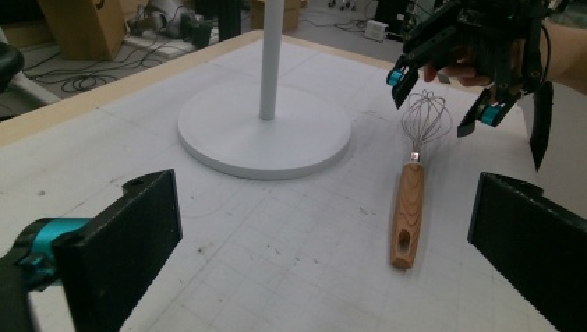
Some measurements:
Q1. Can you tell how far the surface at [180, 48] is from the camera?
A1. 2.238 m

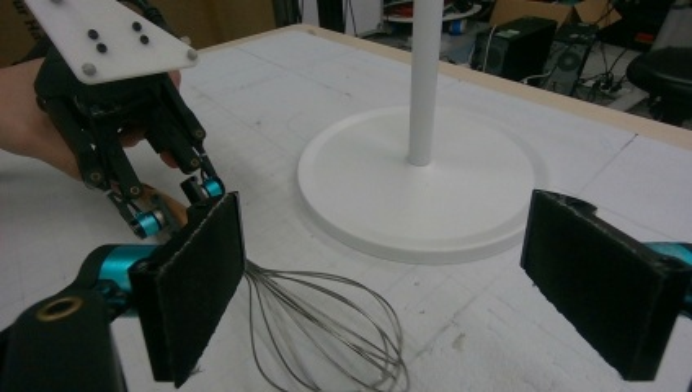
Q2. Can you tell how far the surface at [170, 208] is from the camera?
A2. 0.249 m

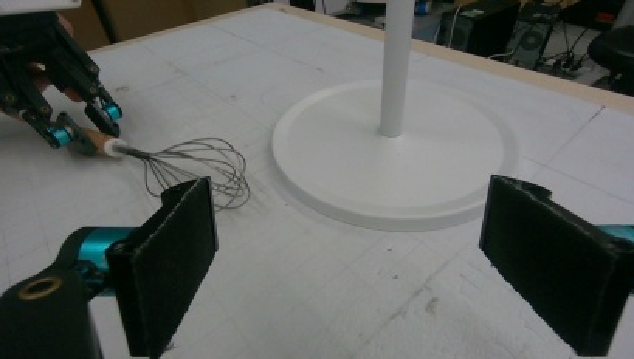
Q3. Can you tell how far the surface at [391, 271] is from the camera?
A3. 0.199 m

